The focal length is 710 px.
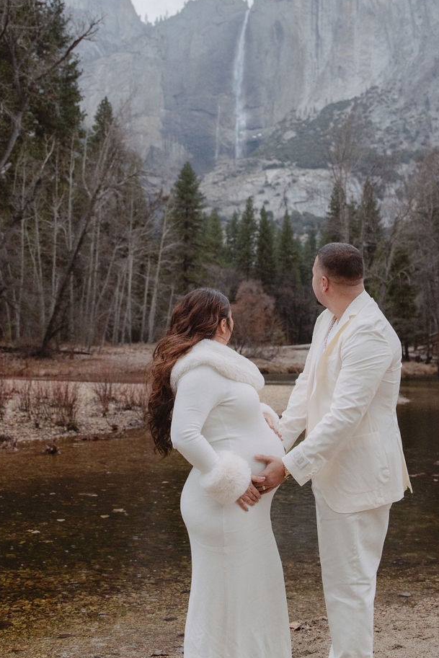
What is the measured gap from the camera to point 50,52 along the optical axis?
30.5 m

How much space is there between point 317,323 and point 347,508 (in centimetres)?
85

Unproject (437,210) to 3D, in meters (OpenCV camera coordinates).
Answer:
(11.59, -6.30, 37.50)

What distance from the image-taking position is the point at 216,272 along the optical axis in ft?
165

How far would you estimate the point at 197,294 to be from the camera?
10.4ft

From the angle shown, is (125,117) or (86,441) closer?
(86,441)

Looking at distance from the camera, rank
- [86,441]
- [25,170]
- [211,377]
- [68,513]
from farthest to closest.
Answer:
[25,170] > [86,441] > [68,513] > [211,377]

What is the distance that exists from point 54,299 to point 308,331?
40970 mm

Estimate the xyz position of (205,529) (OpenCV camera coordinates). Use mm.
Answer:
(-57, 793, 2978)

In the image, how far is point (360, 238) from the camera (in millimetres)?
39284

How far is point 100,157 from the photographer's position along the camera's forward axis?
23324 millimetres

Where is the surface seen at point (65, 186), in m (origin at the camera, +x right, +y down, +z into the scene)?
(-8.23, -7.65, 37.72)

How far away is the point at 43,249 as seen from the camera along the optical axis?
37080mm

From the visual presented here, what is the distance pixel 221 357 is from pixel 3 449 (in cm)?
932

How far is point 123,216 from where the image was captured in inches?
1608

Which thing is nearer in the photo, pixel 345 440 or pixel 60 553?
pixel 345 440

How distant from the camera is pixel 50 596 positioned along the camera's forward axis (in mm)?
5427

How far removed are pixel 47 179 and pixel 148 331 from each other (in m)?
16.1

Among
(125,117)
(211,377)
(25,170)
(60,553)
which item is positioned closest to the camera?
(211,377)

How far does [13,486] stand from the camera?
356 inches

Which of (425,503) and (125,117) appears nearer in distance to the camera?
(425,503)

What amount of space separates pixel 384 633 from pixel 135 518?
147 inches

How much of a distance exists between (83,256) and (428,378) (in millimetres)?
18614
